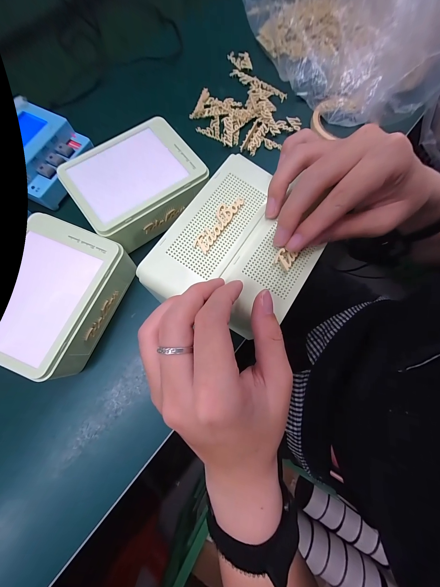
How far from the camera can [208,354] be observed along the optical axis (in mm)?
99

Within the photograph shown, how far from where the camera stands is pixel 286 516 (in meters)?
0.15

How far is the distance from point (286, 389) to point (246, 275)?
0.256 ft

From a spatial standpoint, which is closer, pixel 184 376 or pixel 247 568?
pixel 184 376

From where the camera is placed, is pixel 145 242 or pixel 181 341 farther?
pixel 145 242

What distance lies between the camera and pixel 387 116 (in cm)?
29.6

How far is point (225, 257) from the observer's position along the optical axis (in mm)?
163

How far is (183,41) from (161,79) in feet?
0.32

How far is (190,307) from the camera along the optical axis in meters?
0.12

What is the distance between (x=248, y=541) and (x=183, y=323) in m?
0.14

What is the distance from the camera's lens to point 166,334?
0.11m

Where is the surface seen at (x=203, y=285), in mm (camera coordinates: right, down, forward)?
(-10, -5, 131)

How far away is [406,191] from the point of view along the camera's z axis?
0.14 meters

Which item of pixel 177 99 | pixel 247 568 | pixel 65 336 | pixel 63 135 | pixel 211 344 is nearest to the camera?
pixel 211 344

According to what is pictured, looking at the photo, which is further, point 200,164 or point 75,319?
point 200,164

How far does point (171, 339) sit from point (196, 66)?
0.47 metres

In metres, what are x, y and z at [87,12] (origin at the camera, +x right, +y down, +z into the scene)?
(-0.245, -0.516, 0.401)

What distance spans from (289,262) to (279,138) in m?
0.27

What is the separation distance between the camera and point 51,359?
0.614 feet

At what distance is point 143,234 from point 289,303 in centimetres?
18.7

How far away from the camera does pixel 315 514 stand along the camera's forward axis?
0.58m

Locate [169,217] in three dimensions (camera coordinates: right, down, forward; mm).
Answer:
(-60, -91, 261)

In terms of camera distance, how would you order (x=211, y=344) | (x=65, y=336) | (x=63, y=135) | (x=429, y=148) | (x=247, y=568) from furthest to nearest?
(x=429, y=148) > (x=63, y=135) > (x=65, y=336) > (x=247, y=568) > (x=211, y=344)
